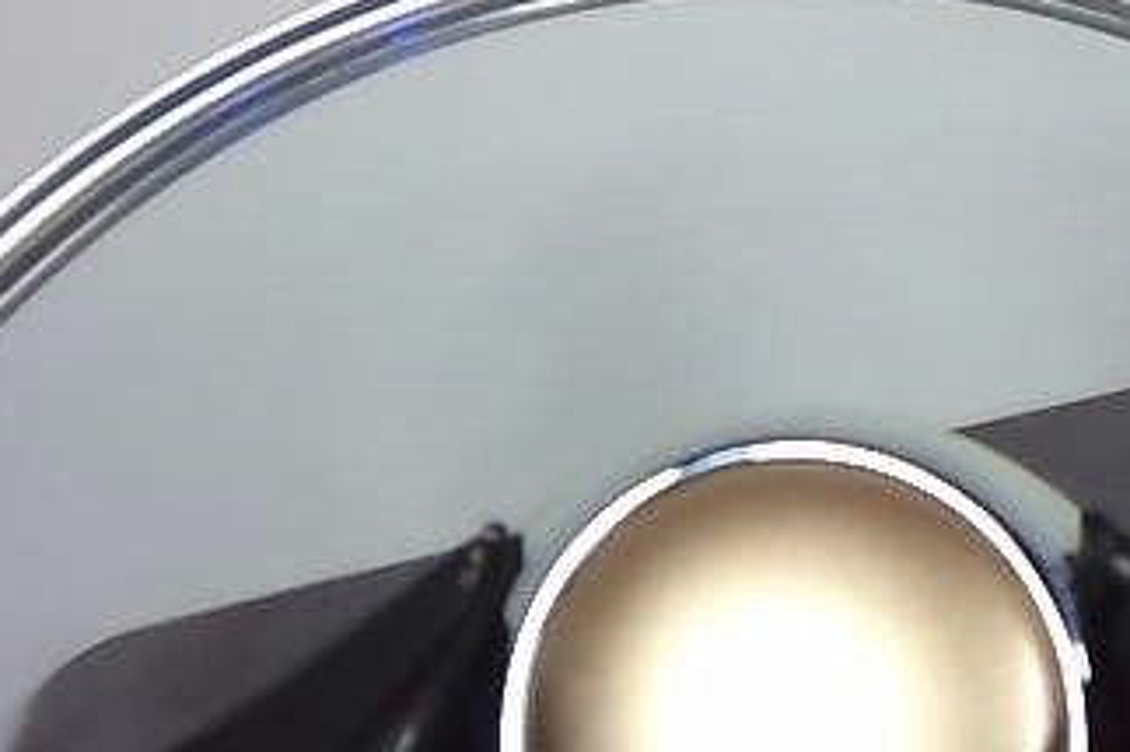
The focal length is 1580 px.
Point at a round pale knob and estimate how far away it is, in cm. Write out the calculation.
Position in the image: (795, 746)
Edge pixels: (505, 741), (1082, 741)
Size in pixels = 1082 - 505 = 577 px
True size ≈ 3.7 cm
Distance from the camera = focal length * true size / size in pixels = 1580 * 3.7 / 577 = 10.1 cm
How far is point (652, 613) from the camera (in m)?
0.10
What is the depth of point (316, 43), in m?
0.19
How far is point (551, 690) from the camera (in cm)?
10.4
